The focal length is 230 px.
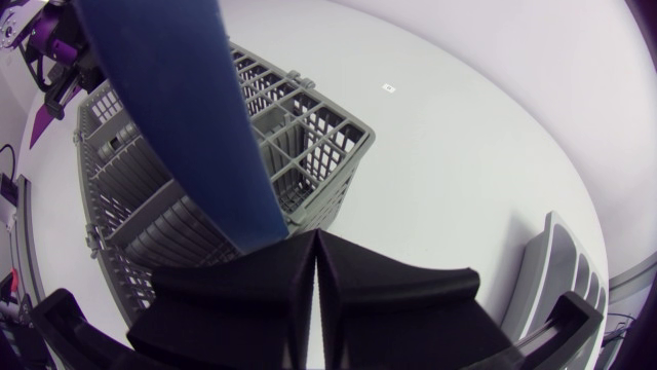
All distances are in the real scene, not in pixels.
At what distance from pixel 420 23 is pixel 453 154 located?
38.3 cm

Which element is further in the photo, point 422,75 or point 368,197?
point 422,75

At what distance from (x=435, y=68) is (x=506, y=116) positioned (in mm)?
171

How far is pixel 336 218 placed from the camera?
216 mm

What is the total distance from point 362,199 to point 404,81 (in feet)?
0.750

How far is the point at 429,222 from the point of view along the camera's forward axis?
0.220 metres

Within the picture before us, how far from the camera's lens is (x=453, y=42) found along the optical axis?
0.417 m

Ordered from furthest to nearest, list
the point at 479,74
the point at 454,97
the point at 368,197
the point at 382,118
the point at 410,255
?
the point at 479,74, the point at 454,97, the point at 382,118, the point at 368,197, the point at 410,255

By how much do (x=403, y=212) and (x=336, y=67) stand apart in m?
0.246

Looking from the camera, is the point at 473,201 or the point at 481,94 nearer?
the point at 473,201

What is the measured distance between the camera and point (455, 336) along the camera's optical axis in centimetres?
3.1

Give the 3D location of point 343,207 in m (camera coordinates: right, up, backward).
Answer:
(0.023, -0.033, -0.223)

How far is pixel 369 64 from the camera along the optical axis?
1.171 feet

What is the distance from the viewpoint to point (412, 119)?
29.5cm

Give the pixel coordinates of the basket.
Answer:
[154, 195]

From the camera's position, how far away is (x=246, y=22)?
435mm

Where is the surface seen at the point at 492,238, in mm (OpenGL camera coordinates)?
(203, -77, -211)

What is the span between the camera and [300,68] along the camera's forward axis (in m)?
0.336
